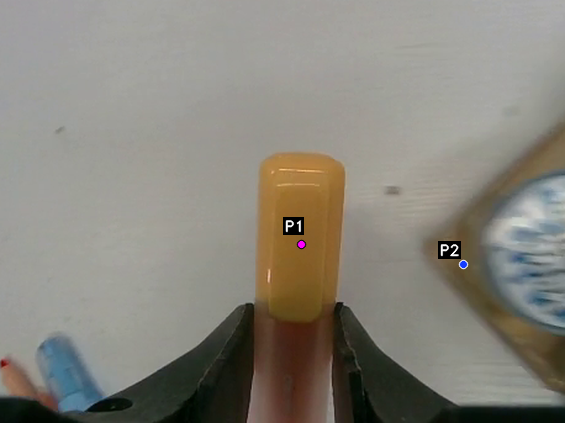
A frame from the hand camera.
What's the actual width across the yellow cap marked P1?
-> 0.9 in
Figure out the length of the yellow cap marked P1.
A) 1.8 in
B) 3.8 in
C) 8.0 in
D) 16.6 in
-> A) 1.8 in
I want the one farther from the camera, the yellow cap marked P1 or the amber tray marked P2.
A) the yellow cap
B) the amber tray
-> B) the amber tray
